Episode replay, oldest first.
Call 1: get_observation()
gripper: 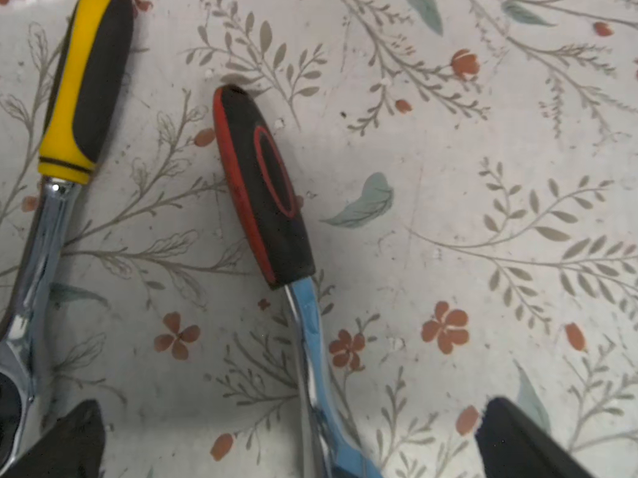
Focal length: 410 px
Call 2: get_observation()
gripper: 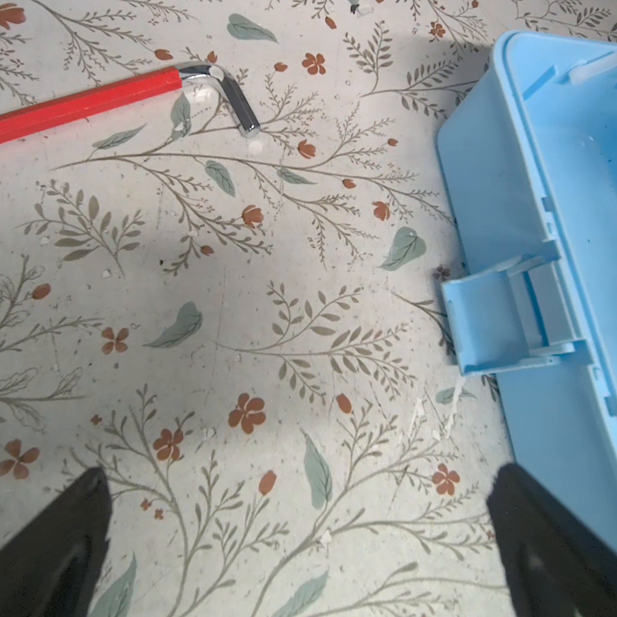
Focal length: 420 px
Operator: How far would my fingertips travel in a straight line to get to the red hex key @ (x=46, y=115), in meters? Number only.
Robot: 0.202
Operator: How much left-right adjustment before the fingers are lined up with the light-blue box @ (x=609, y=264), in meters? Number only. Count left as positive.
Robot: -0.208
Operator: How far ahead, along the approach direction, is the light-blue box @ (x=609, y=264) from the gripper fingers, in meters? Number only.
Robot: 0.182
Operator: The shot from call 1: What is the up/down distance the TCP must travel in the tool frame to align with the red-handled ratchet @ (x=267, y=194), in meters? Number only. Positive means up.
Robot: +0.028
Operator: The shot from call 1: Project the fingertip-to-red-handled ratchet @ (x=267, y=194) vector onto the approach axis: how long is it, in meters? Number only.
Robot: 0.052
